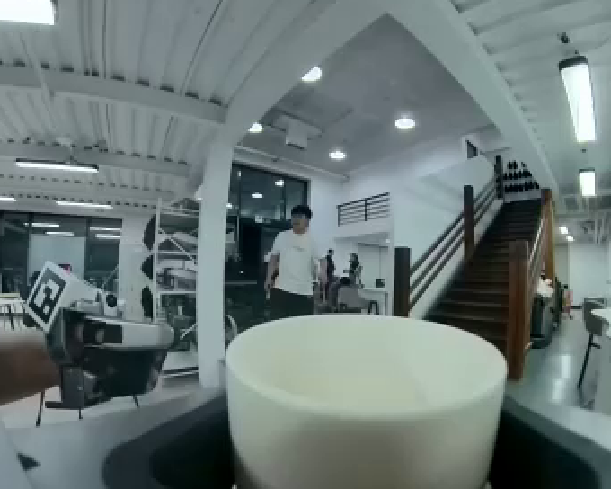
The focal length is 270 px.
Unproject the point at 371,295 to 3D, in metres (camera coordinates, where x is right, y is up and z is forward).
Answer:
(0.840, -0.667, 3.402)

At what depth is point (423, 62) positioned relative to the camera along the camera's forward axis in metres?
4.239

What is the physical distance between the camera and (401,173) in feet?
25.465

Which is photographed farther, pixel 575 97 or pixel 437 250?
pixel 437 250

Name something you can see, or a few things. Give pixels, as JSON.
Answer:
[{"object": "cup", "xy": [363, 459]}]

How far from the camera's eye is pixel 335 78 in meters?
5.321

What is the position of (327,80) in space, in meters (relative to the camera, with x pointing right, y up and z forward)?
(0.365, 3.523, 5.398)

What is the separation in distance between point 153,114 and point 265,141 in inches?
222.90

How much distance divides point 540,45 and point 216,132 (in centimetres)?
302.4

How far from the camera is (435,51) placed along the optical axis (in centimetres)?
136.6

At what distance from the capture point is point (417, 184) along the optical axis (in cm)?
351.3

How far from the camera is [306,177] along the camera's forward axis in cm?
902.7

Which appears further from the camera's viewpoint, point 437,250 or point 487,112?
point 437,250

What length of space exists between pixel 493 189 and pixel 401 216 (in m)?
3.614

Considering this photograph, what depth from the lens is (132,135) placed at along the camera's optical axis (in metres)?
3.252

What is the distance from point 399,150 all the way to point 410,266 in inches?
232.98

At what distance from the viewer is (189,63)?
203.8 centimetres

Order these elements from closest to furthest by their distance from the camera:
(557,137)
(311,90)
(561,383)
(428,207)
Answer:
(561,383) < (557,137) < (428,207) < (311,90)
